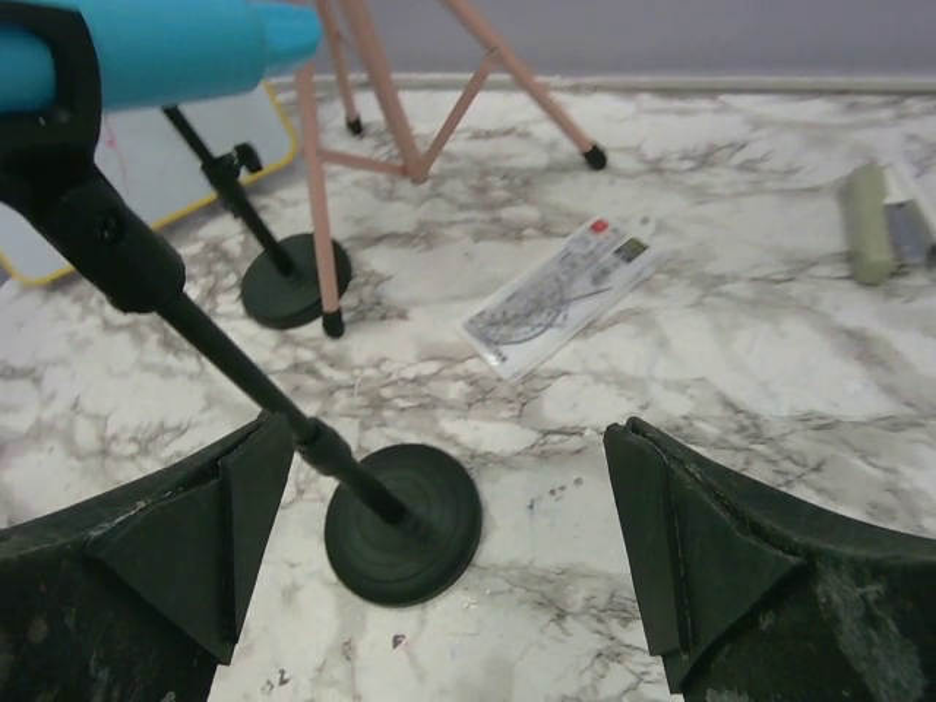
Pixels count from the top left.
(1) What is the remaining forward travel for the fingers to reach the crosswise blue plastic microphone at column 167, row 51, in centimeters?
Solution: 8.2
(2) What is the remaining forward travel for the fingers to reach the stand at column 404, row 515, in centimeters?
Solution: 8.7
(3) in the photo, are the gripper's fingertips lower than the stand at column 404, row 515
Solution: no
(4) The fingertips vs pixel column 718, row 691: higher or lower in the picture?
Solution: higher
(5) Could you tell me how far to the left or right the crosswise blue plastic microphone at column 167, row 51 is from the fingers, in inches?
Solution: left by 3.0
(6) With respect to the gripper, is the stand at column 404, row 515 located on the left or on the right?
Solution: left
